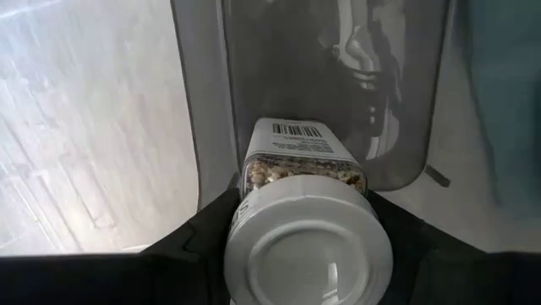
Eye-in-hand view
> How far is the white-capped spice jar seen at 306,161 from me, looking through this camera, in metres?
Around 0.085 metres
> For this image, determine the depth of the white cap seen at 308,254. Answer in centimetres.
Around 6.7 centimetres
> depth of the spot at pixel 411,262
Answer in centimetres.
Around 6.3 centimetres
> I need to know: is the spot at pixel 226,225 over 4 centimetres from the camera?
Yes
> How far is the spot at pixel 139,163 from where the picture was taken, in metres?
Around 0.184 metres
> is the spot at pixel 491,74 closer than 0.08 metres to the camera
No
